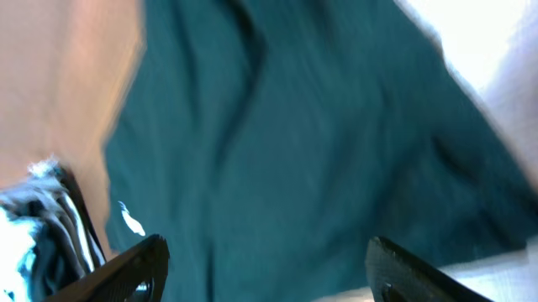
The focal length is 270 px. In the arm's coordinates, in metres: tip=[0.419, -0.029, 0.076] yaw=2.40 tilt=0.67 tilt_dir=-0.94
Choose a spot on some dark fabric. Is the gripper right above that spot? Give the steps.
Dark fabric: pixel (303, 143)
Going straight down, the gripper lands at: (355, 175)
Error right in the image ~ -0.035 m
Error up in the image ~ 0.013 m
Image right, in the arm's axes = (cos(yaw), sin(yaw)) = (cos(2.40), sin(2.40)) = (-0.737, 0.675)
Image up, in the arm's axes = (-sin(yaw), cos(yaw)) = (-0.675, -0.737)
Move = error right * image right + error up * image up = -0.035 * (-0.737, 0.675) + 0.013 * (-0.675, -0.737) = (0.017, -0.033) m
New position = tip + move = (0.419, -0.029) + (0.017, -0.033) = (0.436, -0.062) m
Length of the move = sqrt(0.017**2 + (-0.033)**2) = 0.037 m
Lined up (within 0.02 m)? 0.037 >= 0.02, so no
